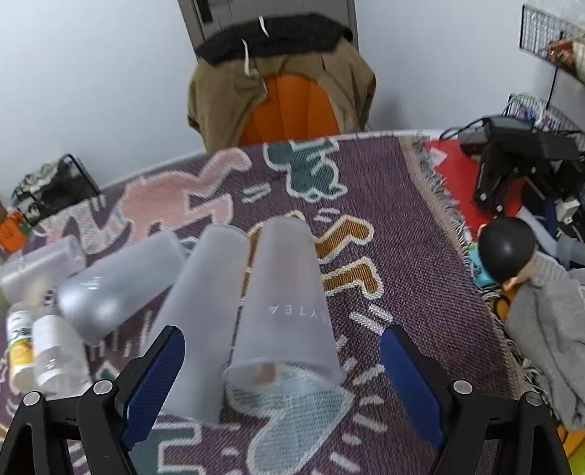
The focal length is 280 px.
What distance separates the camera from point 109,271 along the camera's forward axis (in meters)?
0.250

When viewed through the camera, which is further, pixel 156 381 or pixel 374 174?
pixel 374 174

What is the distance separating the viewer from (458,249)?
266 millimetres

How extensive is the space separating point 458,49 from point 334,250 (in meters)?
0.815

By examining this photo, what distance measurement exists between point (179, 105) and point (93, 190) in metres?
0.924

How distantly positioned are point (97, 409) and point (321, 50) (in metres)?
0.909

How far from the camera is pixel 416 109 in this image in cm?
101.0

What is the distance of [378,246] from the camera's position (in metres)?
0.302

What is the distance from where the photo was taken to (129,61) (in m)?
1.147

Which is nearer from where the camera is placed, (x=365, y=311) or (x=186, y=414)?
(x=186, y=414)

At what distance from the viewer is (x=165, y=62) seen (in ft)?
4.026

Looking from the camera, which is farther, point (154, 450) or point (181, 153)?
point (181, 153)

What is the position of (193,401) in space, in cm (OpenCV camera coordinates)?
(-6.8, 11.2, 16.2)

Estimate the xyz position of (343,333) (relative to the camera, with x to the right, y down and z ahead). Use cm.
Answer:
(4.8, 8.9, 24.7)

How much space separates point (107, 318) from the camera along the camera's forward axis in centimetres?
24.4

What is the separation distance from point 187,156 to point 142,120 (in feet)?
1.309

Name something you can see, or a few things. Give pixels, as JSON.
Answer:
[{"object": "grey cloth", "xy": [560, 327]}]

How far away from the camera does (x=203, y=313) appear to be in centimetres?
21.3
